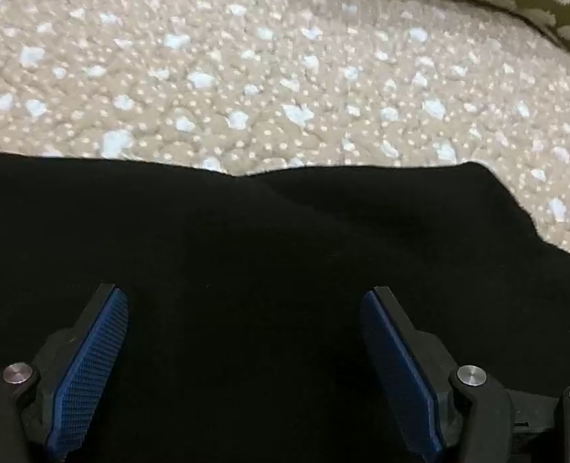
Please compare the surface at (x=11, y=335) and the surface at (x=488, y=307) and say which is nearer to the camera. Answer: The surface at (x=11, y=335)
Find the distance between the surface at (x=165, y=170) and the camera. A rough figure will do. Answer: 152 millimetres
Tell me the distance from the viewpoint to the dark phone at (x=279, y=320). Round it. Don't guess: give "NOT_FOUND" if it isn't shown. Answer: NOT_FOUND
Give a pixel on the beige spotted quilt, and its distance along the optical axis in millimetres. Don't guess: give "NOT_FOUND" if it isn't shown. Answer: (x=216, y=57), 229 millimetres
